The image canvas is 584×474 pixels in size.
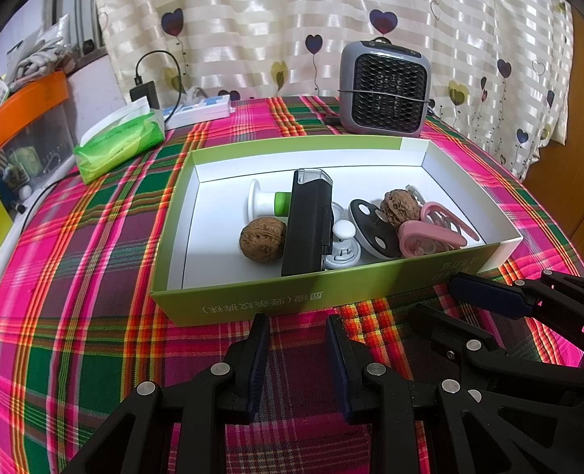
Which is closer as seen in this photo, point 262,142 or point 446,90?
point 262,142

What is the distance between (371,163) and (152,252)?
0.693 ft

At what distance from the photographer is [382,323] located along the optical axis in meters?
0.13

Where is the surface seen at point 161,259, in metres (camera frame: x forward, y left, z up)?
(0.118, 0.069, -0.011)

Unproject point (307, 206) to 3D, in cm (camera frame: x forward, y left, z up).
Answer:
(12.8, -0.8, 1.6)

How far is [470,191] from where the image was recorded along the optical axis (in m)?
0.18

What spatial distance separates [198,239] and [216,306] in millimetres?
72

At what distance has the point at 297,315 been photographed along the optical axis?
130 mm

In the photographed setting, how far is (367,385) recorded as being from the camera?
6.9 centimetres

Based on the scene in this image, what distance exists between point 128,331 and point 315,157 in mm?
205

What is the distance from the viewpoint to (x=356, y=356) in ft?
0.28

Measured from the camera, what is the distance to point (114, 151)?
0.845 feet

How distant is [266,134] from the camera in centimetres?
30.3

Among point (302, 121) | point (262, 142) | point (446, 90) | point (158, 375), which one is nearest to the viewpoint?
point (158, 375)

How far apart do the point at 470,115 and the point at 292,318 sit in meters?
0.78

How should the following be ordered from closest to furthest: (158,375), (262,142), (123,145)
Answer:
(158,375)
(262,142)
(123,145)

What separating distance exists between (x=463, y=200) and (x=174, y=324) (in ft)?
0.82

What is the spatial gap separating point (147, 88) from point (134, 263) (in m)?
0.35

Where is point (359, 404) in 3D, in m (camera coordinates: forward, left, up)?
(0.062, -0.021, -0.052)

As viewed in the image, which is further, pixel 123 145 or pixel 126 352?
pixel 123 145

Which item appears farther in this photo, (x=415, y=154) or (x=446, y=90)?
(x=446, y=90)

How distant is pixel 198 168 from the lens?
0.692 feet

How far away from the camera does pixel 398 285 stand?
128 millimetres
